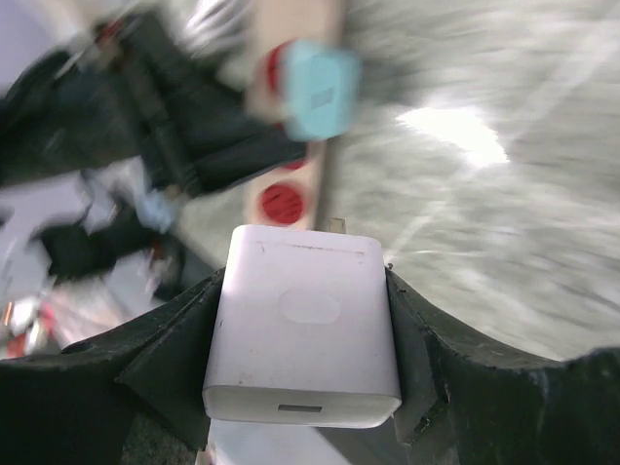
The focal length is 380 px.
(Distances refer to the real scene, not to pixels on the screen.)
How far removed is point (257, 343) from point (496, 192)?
16.1 centimetres

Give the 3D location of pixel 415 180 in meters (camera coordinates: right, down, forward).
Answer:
(0.066, -0.032, 0.237)

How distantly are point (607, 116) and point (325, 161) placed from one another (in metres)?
0.17

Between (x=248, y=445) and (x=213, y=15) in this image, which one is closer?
(x=213, y=15)

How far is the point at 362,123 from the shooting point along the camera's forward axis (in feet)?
0.82

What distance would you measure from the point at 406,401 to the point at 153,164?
182mm

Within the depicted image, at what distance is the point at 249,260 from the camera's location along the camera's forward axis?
12.0cm

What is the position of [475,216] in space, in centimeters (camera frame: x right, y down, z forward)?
(9.5, -0.9, 21.8)

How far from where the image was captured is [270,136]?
9.26 inches

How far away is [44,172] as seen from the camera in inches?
8.80

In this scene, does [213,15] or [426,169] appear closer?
[426,169]

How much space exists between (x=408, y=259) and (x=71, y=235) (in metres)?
0.43

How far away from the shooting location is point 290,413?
0.355 ft

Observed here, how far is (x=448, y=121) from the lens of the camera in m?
0.21

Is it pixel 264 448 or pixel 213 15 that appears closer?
pixel 213 15

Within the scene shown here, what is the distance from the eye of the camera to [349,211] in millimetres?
286

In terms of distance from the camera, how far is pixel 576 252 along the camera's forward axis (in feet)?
0.61

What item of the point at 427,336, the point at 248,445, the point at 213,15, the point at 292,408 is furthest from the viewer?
the point at 248,445

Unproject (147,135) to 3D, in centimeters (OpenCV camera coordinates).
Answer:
(-8.8, -5.3, 20.9)

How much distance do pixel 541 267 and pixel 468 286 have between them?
46 millimetres

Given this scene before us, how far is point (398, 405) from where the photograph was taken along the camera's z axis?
10.4 centimetres

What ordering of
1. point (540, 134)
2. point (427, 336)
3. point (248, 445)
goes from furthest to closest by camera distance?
point (248, 445), point (540, 134), point (427, 336)

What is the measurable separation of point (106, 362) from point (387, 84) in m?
0.21
